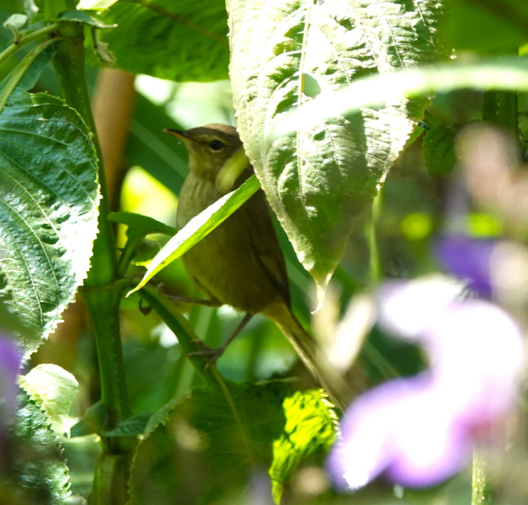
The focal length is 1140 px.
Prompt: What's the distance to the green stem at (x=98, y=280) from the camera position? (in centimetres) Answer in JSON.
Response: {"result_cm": 55.3}

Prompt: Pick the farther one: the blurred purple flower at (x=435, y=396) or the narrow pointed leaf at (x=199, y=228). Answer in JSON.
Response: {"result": "narrow pointed leaf"}

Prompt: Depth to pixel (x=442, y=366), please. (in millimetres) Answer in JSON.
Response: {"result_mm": 368}

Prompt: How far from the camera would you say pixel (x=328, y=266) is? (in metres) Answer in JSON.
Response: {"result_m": 0.421}

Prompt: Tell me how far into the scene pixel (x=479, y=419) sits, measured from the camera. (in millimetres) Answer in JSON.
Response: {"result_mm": 352}

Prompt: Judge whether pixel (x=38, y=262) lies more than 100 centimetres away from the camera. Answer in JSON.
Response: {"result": false}

